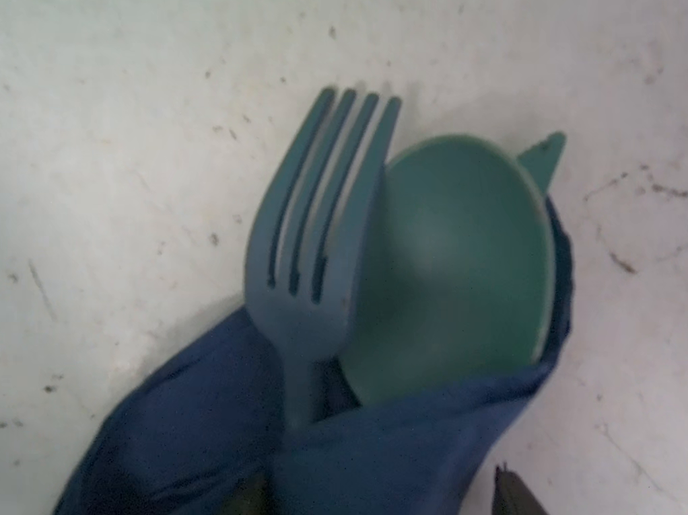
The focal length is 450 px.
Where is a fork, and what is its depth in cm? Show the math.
Location: (299, 281)
Edge pixels: (248, 243), (360, 268)
Apparent size = sqrt((360 - 248)^2 + (268 - 243)^2) = 115 px
Physical size ≈ 2.1 cm
Depth = focal length * physical size / apparent size = 450 * 2.1 / 115 = 8.2 cm
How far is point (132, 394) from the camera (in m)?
0.09
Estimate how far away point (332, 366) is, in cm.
8.9
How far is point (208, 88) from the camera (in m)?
0.09
